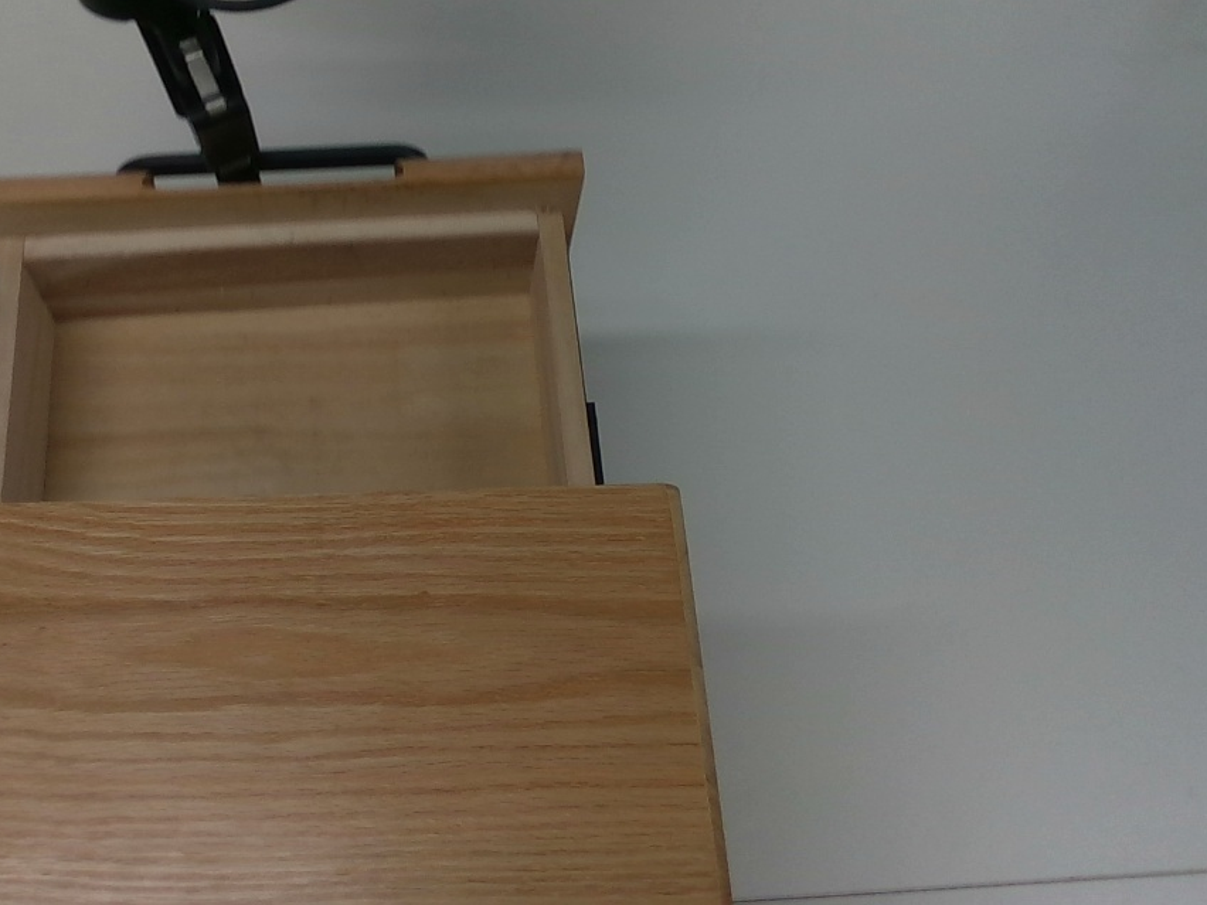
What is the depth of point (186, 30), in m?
0.565
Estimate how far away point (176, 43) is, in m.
0.568
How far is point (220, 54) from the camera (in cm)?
60.1
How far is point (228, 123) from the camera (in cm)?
58.6
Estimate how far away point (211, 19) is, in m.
0.590
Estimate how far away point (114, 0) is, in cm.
54.9
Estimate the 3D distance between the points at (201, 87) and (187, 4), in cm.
3.6
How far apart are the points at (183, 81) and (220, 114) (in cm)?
3.3
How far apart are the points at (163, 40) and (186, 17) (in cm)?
1.5
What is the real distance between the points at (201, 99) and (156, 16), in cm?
4.4
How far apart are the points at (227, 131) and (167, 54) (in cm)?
4.4
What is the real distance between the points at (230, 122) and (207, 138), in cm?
1.6
